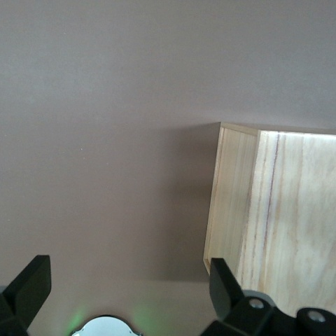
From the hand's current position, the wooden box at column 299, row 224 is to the right.
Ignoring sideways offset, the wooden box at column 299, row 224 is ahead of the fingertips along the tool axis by 10.6 inches.
